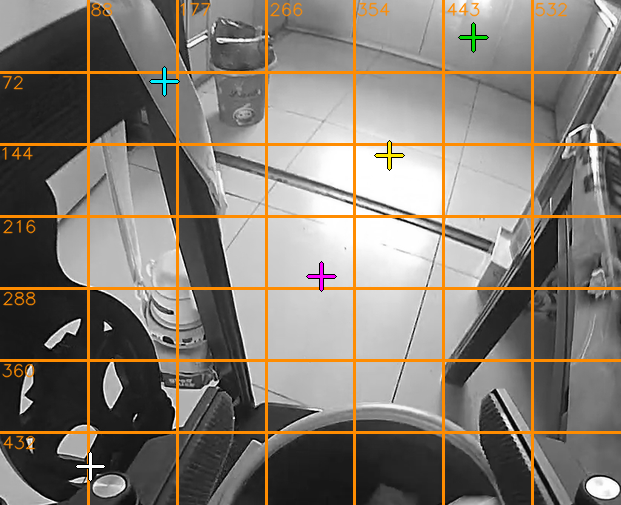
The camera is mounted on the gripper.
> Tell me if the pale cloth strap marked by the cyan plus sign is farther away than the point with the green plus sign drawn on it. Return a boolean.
false
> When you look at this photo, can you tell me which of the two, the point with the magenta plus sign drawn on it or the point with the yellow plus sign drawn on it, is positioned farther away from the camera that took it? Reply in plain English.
the point with the yellow plus sign drawn on it
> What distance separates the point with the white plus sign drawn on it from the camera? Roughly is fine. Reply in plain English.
That's 0.3 m.
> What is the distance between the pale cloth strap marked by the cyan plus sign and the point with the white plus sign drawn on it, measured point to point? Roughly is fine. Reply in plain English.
I get 0.3 m.
